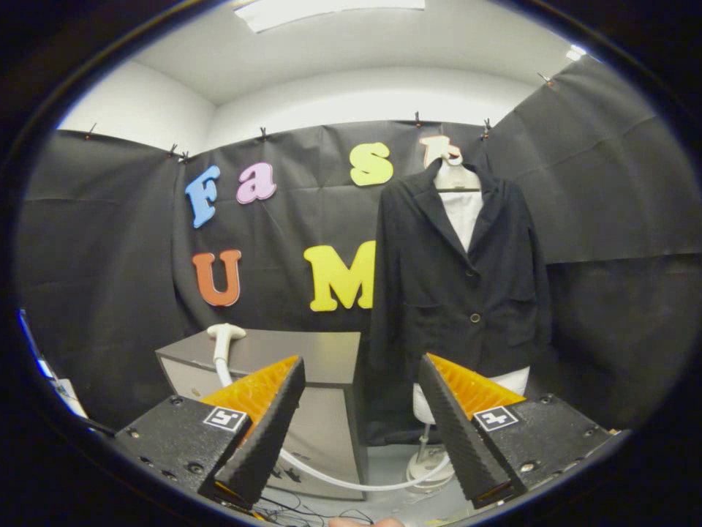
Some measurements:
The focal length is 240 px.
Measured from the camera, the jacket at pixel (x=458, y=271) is 49.9 centimeters away.
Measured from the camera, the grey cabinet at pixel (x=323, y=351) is 52.0 centimeters away.
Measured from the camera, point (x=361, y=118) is 97.7 centimeters away.
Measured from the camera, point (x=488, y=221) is 48.6 centimeters away.
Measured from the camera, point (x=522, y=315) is 44.5 centimeters away.
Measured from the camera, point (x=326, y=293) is 96.4 centimeters away.
